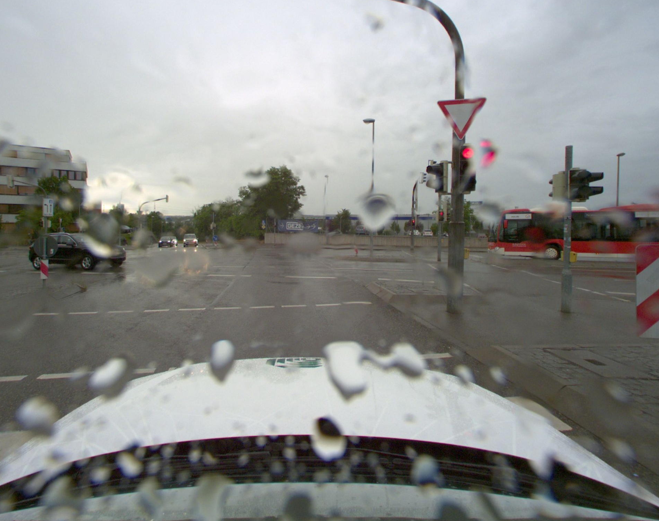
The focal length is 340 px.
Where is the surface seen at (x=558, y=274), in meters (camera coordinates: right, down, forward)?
(2.04, 0.11, 3.36)

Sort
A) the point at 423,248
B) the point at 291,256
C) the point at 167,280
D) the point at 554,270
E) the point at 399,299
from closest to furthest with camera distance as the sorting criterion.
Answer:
the point at 554,270, the point at 399,299, the point at 167,280, the point at 291,256, the point at 423,248

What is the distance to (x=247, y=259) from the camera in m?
19.3

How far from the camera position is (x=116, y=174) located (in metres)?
34.8

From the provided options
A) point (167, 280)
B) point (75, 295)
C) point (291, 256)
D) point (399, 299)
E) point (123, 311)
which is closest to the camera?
point (123, 311)

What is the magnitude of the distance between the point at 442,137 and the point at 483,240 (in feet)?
98.0

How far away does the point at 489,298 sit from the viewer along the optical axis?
811cm

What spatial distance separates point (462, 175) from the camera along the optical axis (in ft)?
20.6

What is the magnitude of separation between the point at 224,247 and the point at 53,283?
27.0 m

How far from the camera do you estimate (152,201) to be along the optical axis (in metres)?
39.2

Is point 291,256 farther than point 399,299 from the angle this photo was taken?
Yes

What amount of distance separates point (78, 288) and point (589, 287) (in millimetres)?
10503

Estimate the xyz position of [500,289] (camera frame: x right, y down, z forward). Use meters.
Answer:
(4.52, 0.74, 9.85)

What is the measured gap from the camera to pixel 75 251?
8447 millimetres

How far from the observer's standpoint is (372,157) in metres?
19.8

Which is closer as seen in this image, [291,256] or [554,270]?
[554,270]

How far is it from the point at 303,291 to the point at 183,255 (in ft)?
61.8

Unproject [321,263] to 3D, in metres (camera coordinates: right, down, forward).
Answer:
(-0.49, 0.11, 16.69)

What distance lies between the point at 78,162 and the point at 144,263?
55060 mm

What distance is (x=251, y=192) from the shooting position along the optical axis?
1994 inches

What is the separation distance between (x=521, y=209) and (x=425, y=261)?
7234 mm

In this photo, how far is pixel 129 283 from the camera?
397 inches

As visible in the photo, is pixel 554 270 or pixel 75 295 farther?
pixel 75 295
